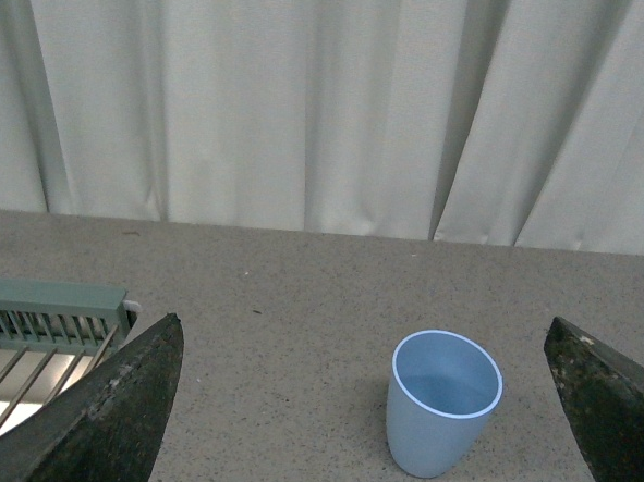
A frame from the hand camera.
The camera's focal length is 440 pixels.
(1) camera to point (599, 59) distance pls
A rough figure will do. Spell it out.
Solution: five hundred four millimetres
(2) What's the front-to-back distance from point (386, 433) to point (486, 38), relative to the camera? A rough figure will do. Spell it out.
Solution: one hundred thirty-seven millimetres
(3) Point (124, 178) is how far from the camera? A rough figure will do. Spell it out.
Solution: six hundred fifteen millimetres
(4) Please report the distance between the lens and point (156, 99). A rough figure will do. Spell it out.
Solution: five hundred sixty-three millimetres
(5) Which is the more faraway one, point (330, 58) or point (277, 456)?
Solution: point (330, 58)
